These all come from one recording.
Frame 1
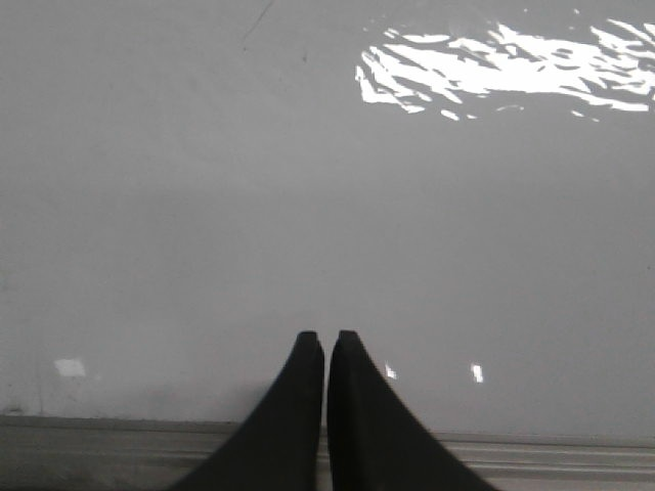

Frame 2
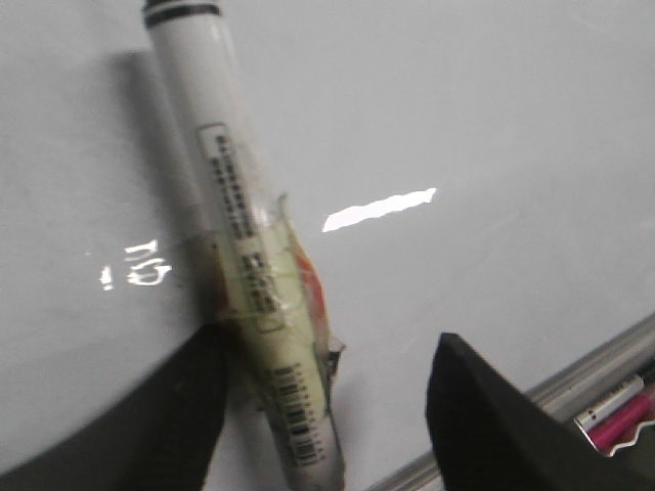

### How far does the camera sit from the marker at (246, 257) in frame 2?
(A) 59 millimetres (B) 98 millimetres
B

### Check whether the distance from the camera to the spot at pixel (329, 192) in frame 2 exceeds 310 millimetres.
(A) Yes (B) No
B

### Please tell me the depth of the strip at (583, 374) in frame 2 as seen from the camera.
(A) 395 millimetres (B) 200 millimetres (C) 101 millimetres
B

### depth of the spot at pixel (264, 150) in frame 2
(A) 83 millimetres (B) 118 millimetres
B

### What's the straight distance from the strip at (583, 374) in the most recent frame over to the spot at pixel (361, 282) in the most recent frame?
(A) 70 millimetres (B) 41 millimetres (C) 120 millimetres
C

